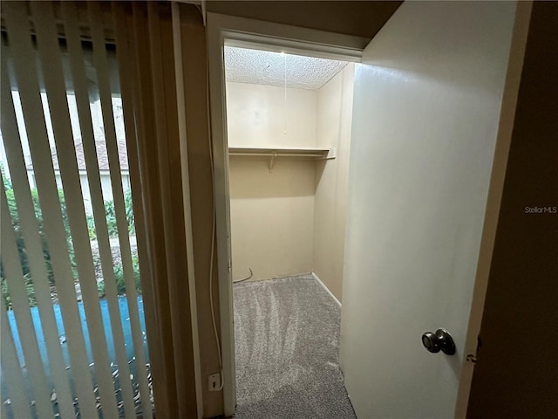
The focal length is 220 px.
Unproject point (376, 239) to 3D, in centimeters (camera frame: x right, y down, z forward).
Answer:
(44, 14, 98)

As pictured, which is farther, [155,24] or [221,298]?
[221,298]

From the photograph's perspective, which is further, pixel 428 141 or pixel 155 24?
pixel 155 24

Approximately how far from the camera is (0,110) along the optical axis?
786 mm

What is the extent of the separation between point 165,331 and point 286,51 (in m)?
1.46

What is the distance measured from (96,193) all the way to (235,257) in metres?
1.89

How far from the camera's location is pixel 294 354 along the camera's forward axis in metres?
1.66

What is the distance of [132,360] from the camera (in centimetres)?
106

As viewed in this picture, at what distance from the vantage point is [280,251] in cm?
280

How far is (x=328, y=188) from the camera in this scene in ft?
7.91

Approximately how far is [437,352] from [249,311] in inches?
71.2

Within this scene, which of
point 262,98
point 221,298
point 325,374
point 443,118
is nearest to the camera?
point 443,118

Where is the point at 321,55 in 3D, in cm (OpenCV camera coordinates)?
(21, -77, 108)

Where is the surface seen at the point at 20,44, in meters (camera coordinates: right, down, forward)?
(-0.93, -0.59, 0.78)

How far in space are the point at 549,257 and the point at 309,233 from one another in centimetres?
219

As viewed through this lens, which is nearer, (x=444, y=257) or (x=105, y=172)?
(x=444, y=257)

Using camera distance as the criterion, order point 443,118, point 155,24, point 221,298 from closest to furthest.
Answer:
1. point 443,118
2. point 155,24
3. point 221,298

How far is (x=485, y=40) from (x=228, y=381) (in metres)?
1.70

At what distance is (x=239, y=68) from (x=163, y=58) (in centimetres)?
129

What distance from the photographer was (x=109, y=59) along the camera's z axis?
88 centimetres

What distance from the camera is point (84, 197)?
91 cm

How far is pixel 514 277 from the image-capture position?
0.75m

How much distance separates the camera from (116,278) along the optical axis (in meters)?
0.97
